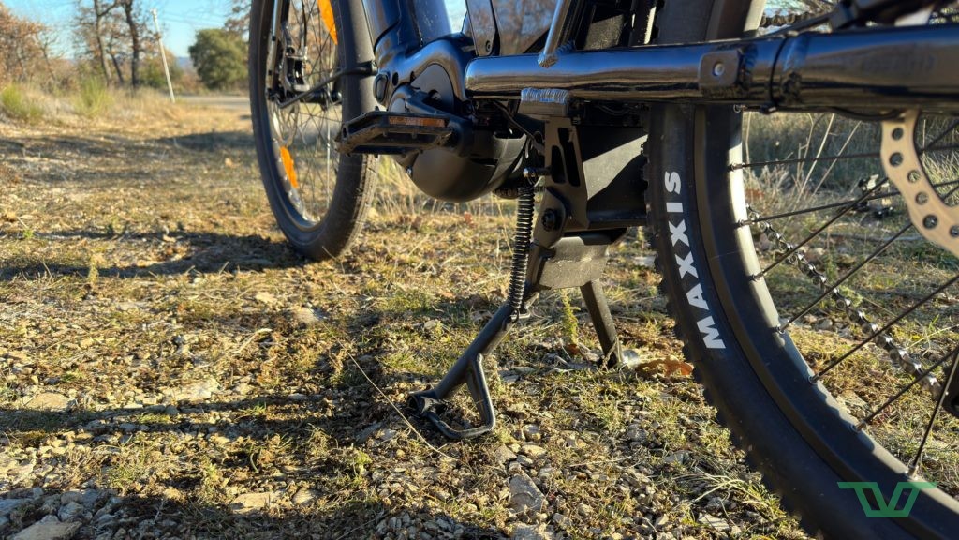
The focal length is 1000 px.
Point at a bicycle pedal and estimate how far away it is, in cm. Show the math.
Position in the image: (393, 132)
Opposite edges: (337, 138), (454, 129)
Span in pixels = sqrt((454 - 337)^2 + (138 - 129)^2) = 117 px
Real span ≈ 11.0 cm
Depth = focal length * real span / span in pixels = 1000 * 11.0 / 117 = 94.0 cm
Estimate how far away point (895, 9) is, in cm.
60.4
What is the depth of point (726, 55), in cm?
64.2
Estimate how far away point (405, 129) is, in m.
0.920
